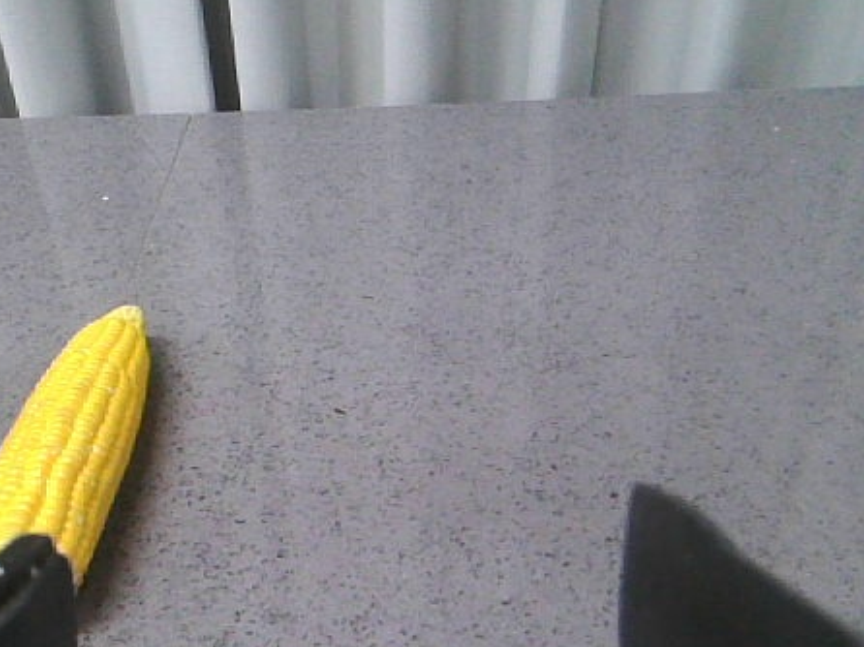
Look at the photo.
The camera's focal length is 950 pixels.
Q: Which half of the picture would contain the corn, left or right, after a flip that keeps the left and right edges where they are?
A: left
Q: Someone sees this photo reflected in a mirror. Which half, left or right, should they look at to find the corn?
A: right
